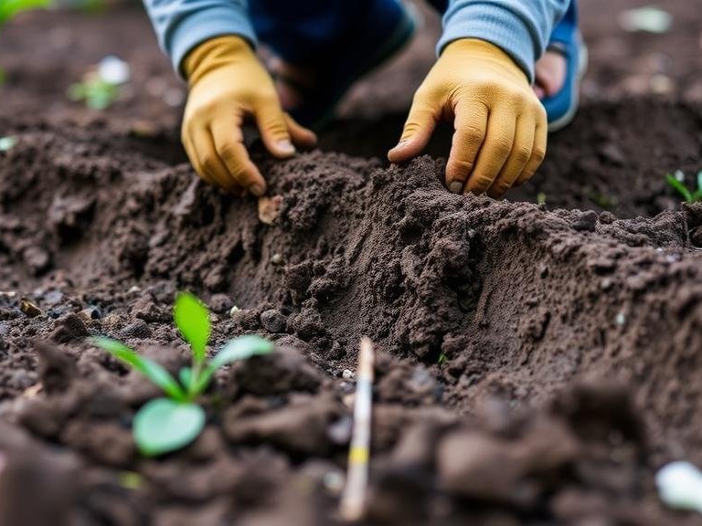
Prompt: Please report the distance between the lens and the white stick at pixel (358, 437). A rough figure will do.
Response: Approx. 76 cm.

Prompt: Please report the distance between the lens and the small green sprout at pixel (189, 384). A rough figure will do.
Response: Approx. 80 cm.

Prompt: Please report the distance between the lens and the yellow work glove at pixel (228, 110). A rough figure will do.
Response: Approx. 110 cm.

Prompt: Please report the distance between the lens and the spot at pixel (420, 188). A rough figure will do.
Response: Approx. 98 cm.

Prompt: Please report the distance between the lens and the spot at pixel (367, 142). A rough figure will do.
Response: Approx. 135 cm.

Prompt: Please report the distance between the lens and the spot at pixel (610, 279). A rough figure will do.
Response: Approx. 84 cm.

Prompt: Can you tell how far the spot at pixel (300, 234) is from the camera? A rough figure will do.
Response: Approx. 104 cm.

